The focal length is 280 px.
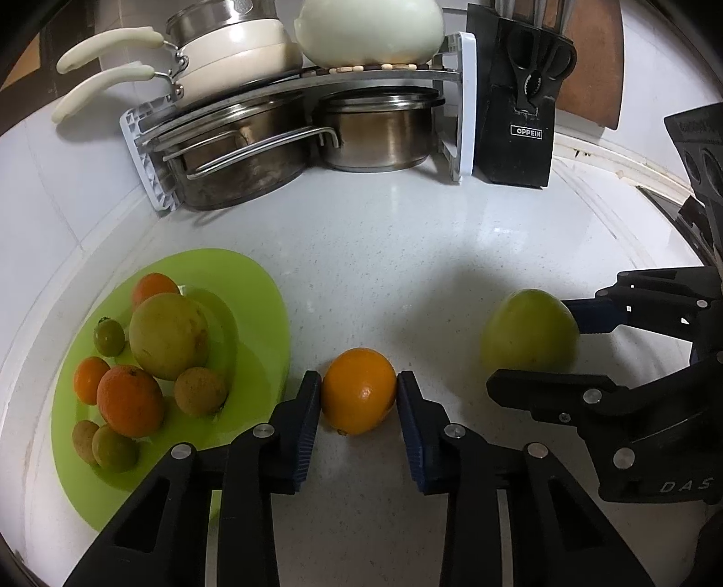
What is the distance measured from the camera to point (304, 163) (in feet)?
1.10

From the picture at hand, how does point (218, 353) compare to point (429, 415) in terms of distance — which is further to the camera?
point (218, 353)

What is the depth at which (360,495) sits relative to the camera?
0.10m

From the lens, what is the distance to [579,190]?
0.28 m

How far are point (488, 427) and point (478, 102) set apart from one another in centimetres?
31.3

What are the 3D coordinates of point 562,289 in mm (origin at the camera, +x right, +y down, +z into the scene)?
(148, -5, 167)

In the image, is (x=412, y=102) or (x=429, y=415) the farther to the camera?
(x=412, y=102)

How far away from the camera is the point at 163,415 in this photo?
0.11 m

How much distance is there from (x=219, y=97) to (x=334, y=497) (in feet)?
1.17

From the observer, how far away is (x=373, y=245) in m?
0.21

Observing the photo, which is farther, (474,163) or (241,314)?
(474,163)

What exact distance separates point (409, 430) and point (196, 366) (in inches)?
4.45

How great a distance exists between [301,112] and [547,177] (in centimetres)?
31.0

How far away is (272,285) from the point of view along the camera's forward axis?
164 millimetres

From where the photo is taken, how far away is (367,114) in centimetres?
26.1

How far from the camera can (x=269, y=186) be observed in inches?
11.93

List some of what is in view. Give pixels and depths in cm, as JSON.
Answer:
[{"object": "green plate", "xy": [252, 290], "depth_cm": 16.7}, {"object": "small orange", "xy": [360, 390], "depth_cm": 10.5}, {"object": "green apple", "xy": [529, 331], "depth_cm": 9.9}, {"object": "black knife block", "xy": [522, 112], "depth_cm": 22.1}, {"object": "two-tier rack", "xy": [465, 102], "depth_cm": 20.1}]

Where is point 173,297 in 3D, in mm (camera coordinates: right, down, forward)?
(-103, 1, 130)
